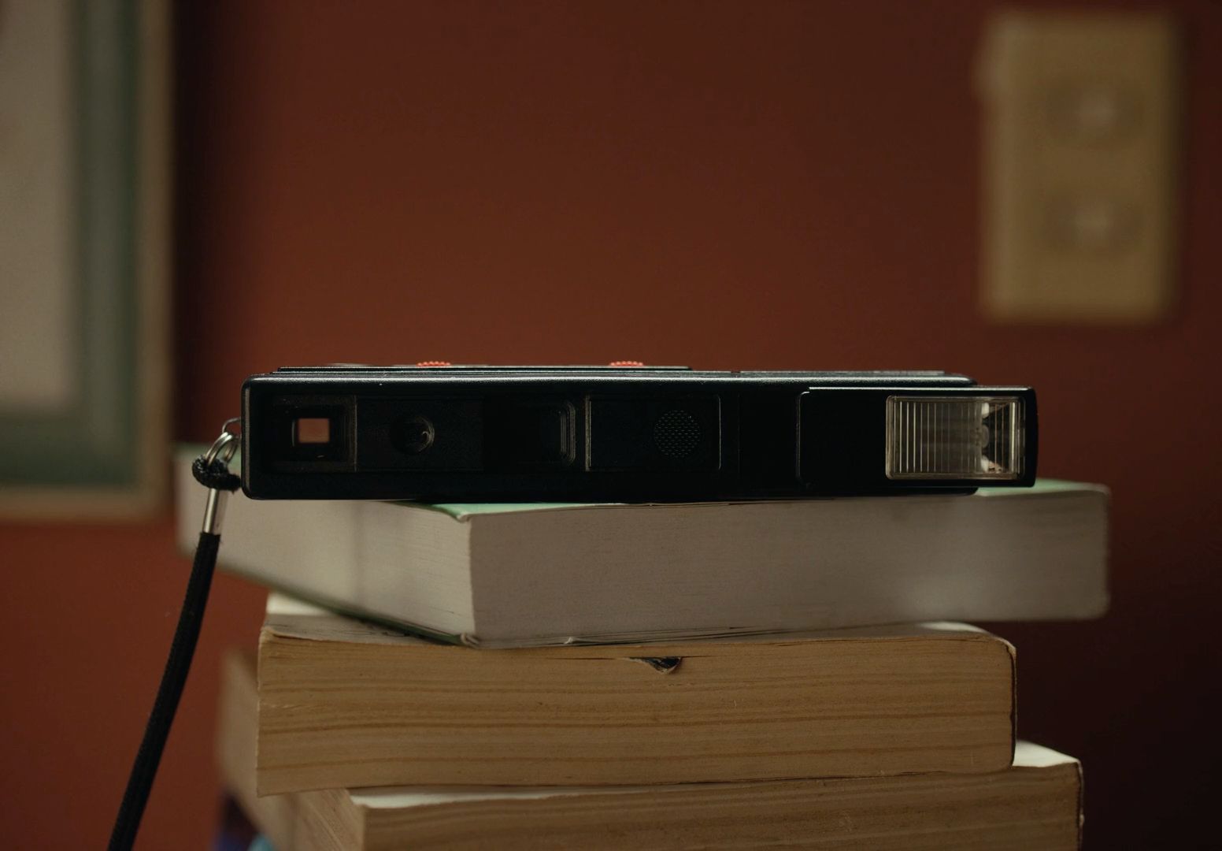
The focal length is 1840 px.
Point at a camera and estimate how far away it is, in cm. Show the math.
Pixel: (627, 432)
Edges: (242, 432), (1036, 432)
Size in the image = 1036 - 242 = 794 px
Actual size: about 14.6 cm
Depth = focal length * actual size / size in the image = 1840 * 14.6 / 794 = 33.8 cm
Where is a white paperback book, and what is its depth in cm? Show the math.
Pixel: (676, 560)
Edges: (185, 545), (1101, 560)
Size in the image = sqrt((1101 - 185)^2 + (560 - 545)^2) = 916 px
Actual size: about 17.6 cm
Depth = focal length * actual size / size in the image = 1840 * 17.6 / 916 = 35.4 cm
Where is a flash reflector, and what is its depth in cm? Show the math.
Pixel: (954, 438)
Edges: (887, 436), (1022, 438)
Size in the image = sqrt((1022 - 887)^2 + (438 - 436)^2) = 135 px
Actual size: about 2.5 cm
Depth = focal length * actual size / size in the image = 1840 * 2.5 / 135 = 34.1 cm
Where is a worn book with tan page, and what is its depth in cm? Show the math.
Pixel: (624, 706)
Edges: (264, 711), (1009, 706)
Size in the image = sqrt((1009 - 264)^2 + (711 - 706)^2) = 745 px
Actual size: about 13.9 cm
Depth = focal length * actual size / size in the image = 1840 * 13.9 / 745 = 34.3 cm
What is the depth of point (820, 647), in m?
0.349
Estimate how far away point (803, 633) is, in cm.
35.5
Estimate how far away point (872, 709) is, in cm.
35.0
